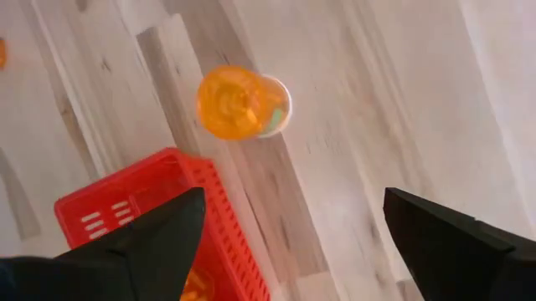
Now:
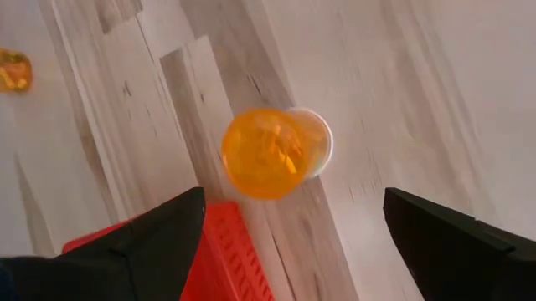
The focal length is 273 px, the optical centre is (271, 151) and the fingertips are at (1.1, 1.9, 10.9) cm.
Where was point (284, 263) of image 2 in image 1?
[254, 209]
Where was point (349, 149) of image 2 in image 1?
[306, 109]
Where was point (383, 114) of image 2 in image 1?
[332, 79]
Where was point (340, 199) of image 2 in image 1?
[300, 153]
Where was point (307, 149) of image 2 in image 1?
[271, 109]
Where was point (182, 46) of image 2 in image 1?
[158, 23]
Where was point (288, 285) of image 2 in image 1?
[258, 228]
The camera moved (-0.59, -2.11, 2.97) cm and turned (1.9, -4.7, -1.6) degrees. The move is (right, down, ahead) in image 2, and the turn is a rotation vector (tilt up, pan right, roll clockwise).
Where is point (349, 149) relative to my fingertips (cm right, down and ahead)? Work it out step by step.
Same point in image 1: (306, 109)
Lens distortion: small
Without the rotation = (306, 109) rotated by (-1.9, 4.7, 1.6) degrees = (330, 119)
Shift in y = 119 - 149 = -30 px
Pixels from centre = 119 - 151 = -32 px
Depth = (focal length * move down - pixels from centre * move ahead) / shift = (273 * (-2.11) - (-32) * 2.97) / (-30) = (-576.03 - (-95.04)) / (-30) = -480.99 / (-30) = 16.0 cm
Right of the camera = (x - centre x) * depth / focal length = (349 - 271) * 16.0 / 273 = 4.6 cm
Down from the camera = (y - centre y) * depth / focal length = (149 - 151) * 16.0 / 273 = -0.1 cm
From the fingertips = (right, down, depth) - fingertips = (4.6, -0.1, 16.0) - (1.1, 1.9, 10.9) = (3.5, -2.0, 5.1) cm
Between the fingers? no
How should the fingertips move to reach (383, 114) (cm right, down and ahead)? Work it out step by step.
Same point in image 1: (332, 79)
Lens distortion: small
Without the rotation = (332, 79) rotated by (-1.9, 4.7, 1.6) degrees = (357, 89)
Shift in x = 357 - 383 = -26 px
Pixels from centre = 357 - 271 = 86 px
Depth = (focal length * move right - pixels from centre * move ahead) / shift = (273 * (-0.59) - 86 * 2.97) / (-26) = (-161.07 - 255.42) / (-26) = -416.49 / (-26) = 16.0 cm
Right of the camera = (x - centre x) * depth / focal length = (383 - 271) * 16.0 / 273 = 6.6 cm
Down from the camera = (y - centre y) * depth / focal length = (114 - 151) * 16.0 / 273 = -2.2 cm
From the fingertips = (right, down, depth) - fingertips = (6.6, -2.2, 16.0) - (1.1, 1.9, 10.9) = (5.5, -4.1, 5.1) cm
Between the fingers? no
